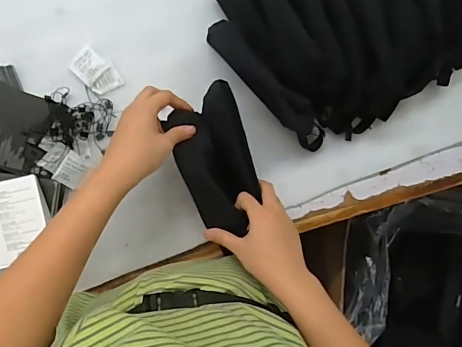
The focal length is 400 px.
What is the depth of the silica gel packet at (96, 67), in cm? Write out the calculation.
Edges: (78, 52), (115, 90)
Actual span ≈ 7.0 cm
Apparent span = √((115 - 78)² + (90 - 52)²) = 53 px
Depth = focal length · actual span / apparent span = 400 · 7.0 / 53 = 52.8 cm
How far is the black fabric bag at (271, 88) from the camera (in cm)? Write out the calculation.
Edges: (214, 23), (322, 143)
Actual span ≈ 21.8 cm
Apparent span = √((322 - 214)² + (143 - 23)²) = 161 px
Depth = focal length · actual span / apparent span = 400 · 21.8 / 161 = 54.2 cm
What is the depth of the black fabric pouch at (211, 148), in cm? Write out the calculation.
Edges: (217, 80), (243, 236)
Actual span ≈ 19.4 cm
Apparent span = √((243 - 217)² + (236 - 80)²) = 158 px
Depth = focal length · actual span / apparent span = 400 · 19.4 / 158 = 49.1 cm
